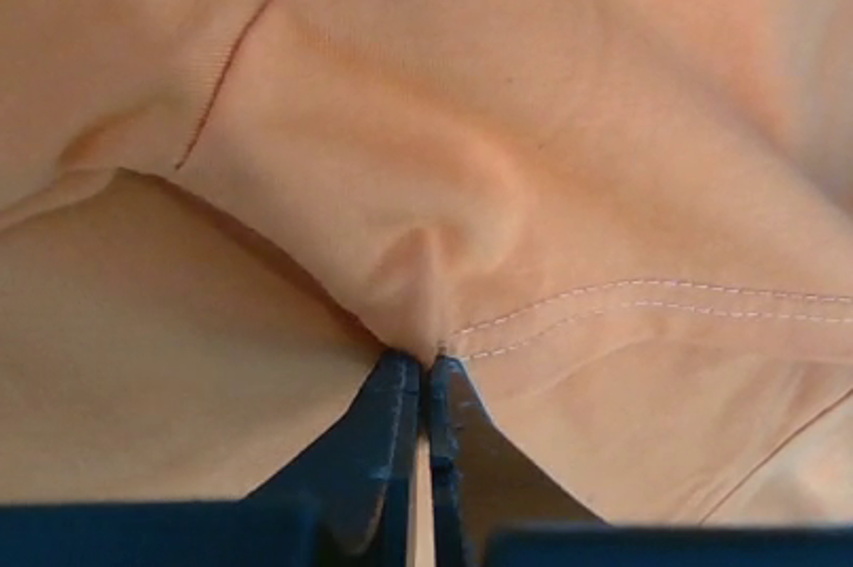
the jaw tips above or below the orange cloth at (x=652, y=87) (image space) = below
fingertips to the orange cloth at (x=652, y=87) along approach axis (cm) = 4
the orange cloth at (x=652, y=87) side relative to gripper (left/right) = right
